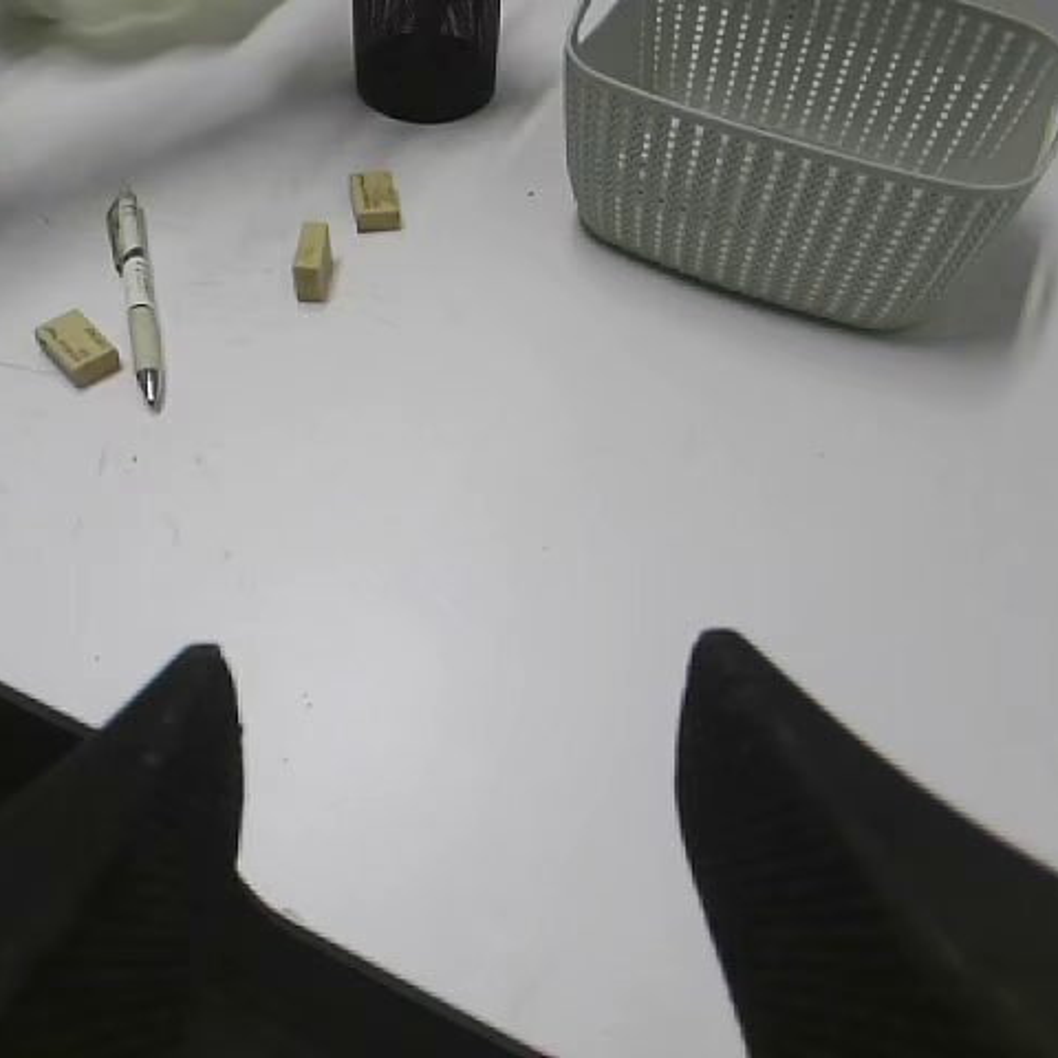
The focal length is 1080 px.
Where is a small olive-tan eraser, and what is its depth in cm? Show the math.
Position in the image: (311, 265)
Edges: (312, 223), (312, 300)
Span in pixels = 300 - 223 = 77 px
Actual span ≈ 3.5 cm
Distance = focal length * actual span / span in pixels = 1080 * 3.5 / 77 = 49.1 cm
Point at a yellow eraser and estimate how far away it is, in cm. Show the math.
Position in the image: (87, 358)
Edges: (52, 320), (104, 377)
Span in pixels = sqrt((104 - 52)^2 + (377 - 320)^2) = 77 px
Actual span ≈ 3.4 cm
Distance = focal length * actual span / span in pixels = 1080 * 3.4 / 77 = 47.7 cm
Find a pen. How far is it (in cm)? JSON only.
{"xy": [126, 219], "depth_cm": 51.2}
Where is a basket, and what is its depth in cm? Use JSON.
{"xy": [812, 155], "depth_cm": 42.2}
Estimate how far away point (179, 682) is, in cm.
10.4
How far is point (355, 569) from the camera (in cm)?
39.9
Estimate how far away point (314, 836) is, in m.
0.337
